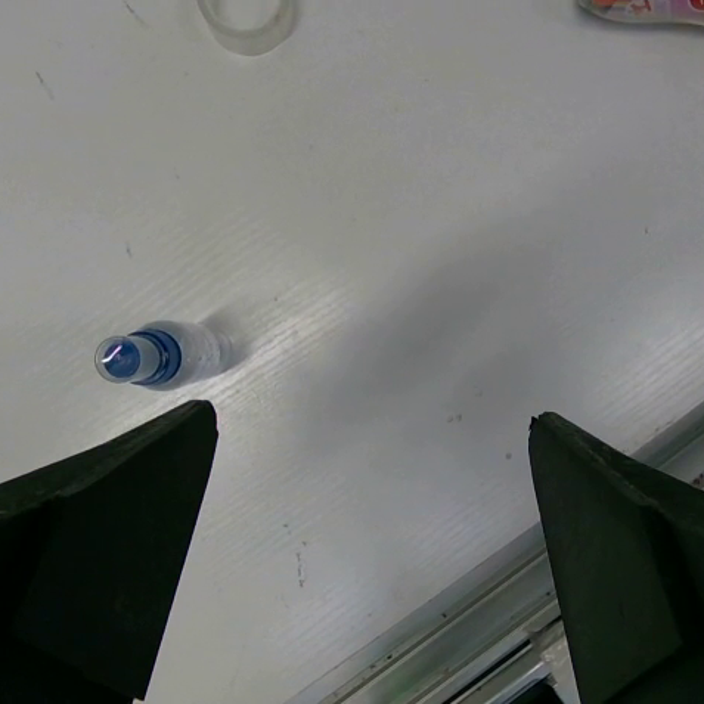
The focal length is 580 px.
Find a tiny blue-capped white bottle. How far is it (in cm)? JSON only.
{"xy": [167, 356], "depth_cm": 23.1}
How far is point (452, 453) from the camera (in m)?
0.346
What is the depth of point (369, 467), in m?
0.342
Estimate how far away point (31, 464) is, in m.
0.325
